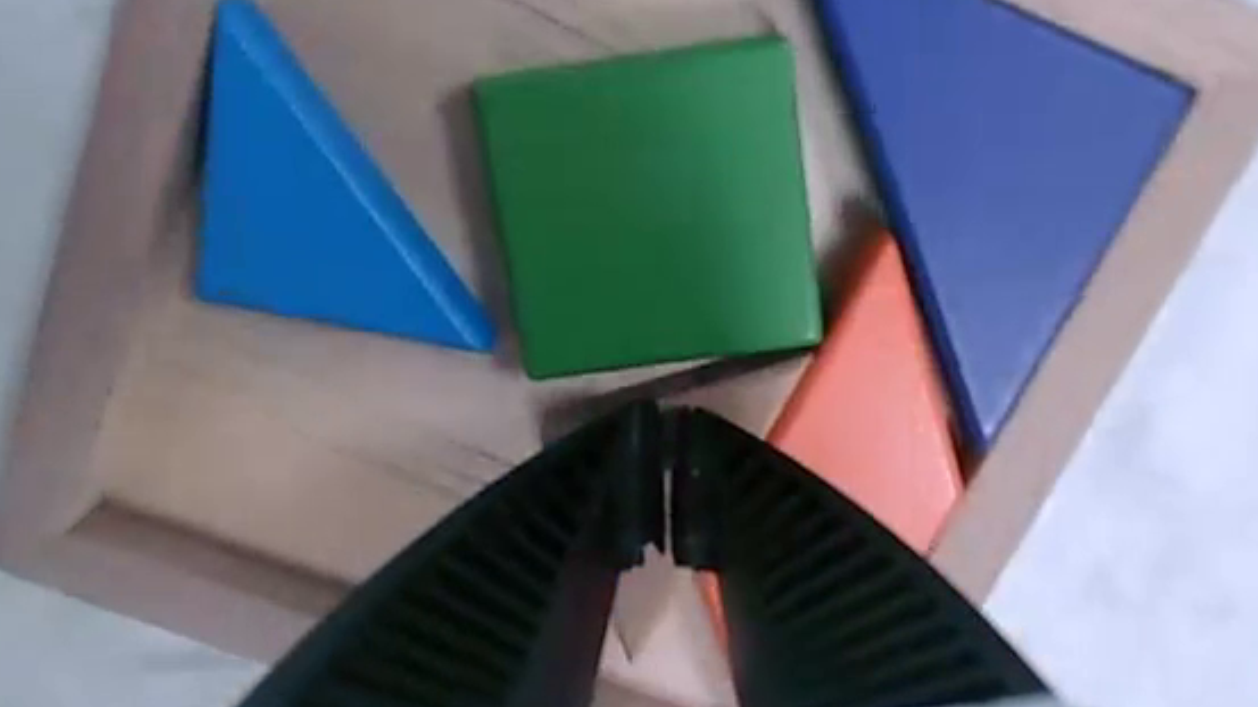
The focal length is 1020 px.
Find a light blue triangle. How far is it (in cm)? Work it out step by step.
Position in the image: (305, 203)
Edge pixels: (196, 292), (372, 160)
Size in the image = √((372 - 196)² + (292 - 160)²) = 220 px
Actual size ≈ 2.6 cm
Distance from the camera = focal length · actual size / size in the image = 1020 · 2.6 / 220 = 12.1 cm
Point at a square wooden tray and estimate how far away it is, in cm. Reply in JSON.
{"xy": [149, 321], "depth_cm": 12.5}
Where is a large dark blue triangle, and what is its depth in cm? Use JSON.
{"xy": [988, 139], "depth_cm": 11.0}
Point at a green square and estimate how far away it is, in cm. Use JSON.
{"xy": [647, 203], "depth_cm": 11.3}
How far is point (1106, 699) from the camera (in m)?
0.14
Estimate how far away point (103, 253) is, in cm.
12.2
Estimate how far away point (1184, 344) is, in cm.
12.6
